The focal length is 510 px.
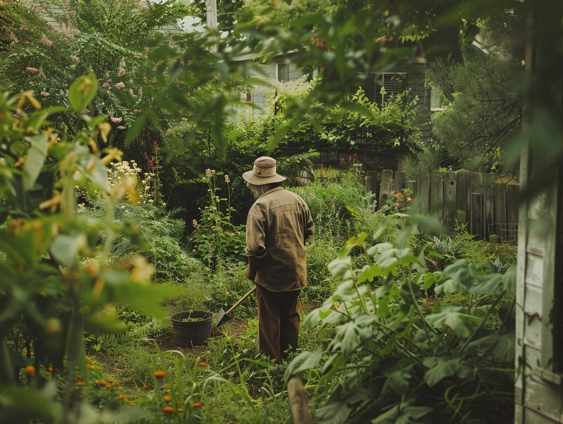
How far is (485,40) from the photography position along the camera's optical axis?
4.38m

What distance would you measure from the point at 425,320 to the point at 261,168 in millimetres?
2587

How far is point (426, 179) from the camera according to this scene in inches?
224

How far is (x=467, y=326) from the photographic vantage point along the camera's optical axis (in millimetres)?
2546

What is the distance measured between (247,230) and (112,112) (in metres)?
4.08

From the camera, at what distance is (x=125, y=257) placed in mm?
5888

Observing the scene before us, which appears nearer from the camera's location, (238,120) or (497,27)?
(497,27)

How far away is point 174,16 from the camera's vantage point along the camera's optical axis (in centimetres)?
884

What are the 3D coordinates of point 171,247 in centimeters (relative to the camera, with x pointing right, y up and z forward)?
(-137, -44, 633)

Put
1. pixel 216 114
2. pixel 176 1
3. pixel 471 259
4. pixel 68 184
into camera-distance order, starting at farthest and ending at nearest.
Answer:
pixel 176 1 → pixel 471 259 → pixel 216 114 → pixel 68 184

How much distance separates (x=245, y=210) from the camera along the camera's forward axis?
327 inches

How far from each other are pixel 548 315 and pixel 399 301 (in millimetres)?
872

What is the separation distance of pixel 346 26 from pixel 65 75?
23.8ft

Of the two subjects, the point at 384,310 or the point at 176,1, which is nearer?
the point at 384,310

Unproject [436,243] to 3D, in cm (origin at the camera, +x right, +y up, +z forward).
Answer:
(209, -43, 686)

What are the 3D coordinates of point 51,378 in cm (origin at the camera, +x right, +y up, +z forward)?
(-88, -64, 195)

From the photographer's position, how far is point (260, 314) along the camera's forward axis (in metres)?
4.57

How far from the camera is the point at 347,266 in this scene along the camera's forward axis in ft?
9.39

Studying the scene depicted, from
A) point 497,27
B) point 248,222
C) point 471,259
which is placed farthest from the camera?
point 471,259

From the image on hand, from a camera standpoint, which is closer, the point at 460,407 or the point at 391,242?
the point at 460,407

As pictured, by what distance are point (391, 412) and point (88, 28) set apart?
26.2 ft

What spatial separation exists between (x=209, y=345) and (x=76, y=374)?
87.1 inches

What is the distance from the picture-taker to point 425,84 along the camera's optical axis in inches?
254
